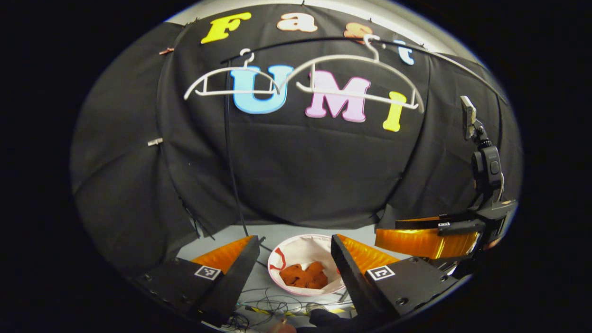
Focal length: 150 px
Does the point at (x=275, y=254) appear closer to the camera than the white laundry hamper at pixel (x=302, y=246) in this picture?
Yes.
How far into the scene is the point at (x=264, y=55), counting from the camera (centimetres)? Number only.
56.4
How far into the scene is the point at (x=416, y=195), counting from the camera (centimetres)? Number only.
74.3
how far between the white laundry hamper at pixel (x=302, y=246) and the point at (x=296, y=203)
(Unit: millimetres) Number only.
433
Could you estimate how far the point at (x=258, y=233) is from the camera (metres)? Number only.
1.194
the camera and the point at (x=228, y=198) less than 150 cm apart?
Yes.
